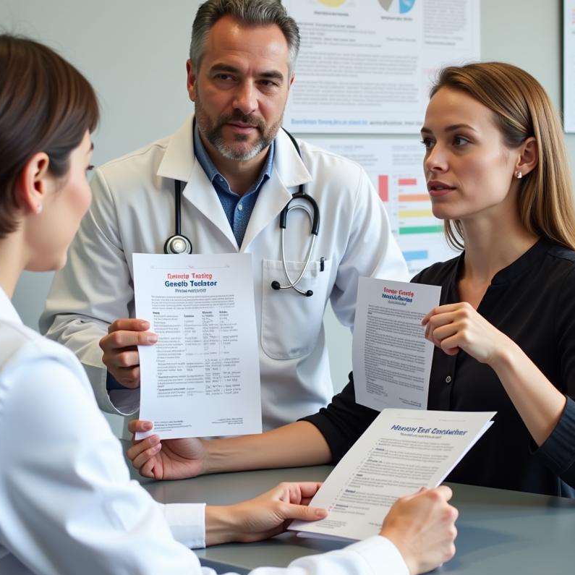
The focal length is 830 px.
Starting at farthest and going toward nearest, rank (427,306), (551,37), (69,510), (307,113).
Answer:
(551,37)
(307,113)
(427,306)
(69,510)

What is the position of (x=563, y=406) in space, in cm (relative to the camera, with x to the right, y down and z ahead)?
(46, 20, 139)

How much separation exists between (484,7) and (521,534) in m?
2.54

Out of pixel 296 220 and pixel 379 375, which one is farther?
pixel 296 220

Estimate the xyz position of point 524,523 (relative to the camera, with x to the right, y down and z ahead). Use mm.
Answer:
(377, 376, 1333)

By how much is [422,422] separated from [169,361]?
0.49 meters

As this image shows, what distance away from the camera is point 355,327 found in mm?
1709

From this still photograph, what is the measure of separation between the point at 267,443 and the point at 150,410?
284 millimetres

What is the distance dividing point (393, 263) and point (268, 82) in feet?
1.86

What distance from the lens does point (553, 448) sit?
54.2 inches

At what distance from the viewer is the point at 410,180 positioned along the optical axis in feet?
10.3

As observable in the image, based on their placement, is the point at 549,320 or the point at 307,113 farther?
the point at 307,113

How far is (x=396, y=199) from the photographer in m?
3.12

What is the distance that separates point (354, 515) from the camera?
4.13 ft

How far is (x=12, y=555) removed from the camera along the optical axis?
885 millimetres

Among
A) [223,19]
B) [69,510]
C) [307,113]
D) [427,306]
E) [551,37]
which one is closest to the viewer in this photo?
[69,510]

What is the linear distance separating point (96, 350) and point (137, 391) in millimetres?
126

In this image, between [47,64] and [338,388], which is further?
[338,388]

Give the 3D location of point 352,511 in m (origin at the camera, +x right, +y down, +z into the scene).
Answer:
(0.10, 0.34, 1.27)

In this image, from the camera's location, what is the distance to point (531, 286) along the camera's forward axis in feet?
5.35

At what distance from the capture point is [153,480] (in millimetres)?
1615

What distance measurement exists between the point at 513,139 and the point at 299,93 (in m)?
1.28

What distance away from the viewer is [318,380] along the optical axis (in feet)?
6.93
